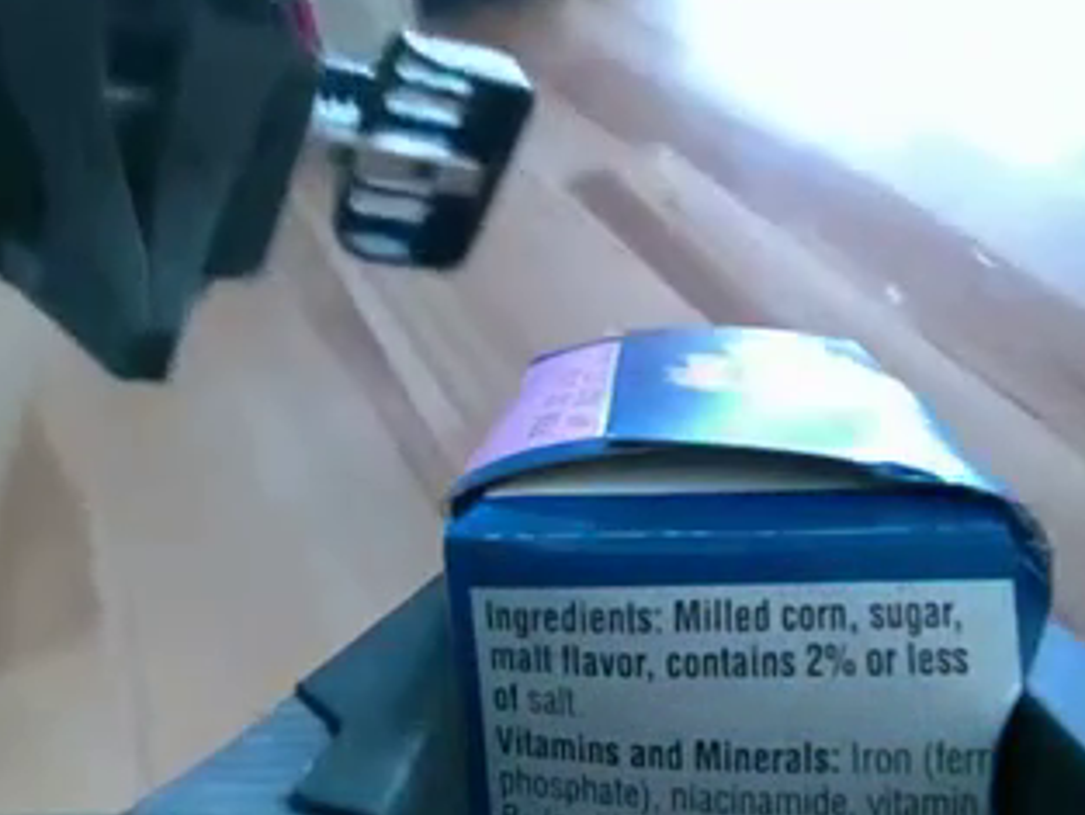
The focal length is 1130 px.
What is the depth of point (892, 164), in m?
0.38
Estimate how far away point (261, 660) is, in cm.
25.5
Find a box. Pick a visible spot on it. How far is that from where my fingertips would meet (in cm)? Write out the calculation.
Where the fingertips would meet: at (706, 602), depth ≈ 10.9 cm
Box: at (750, 573), depth ≈ 7.3 cm
Forward = object depth - fingertip depth = 7.3 - 10.9 = -3.6 cm
Right of the fingertips ≈ -0.1 cm
Down from the fingertips ≈ -0.8 cm
Distance = sqrt(forward^2 + right^2 + down^2) = sqrt((-3.6)^2 + (-0.1)^2 + (-0.8)^2) = 3.7 cm
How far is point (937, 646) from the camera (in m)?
0.07
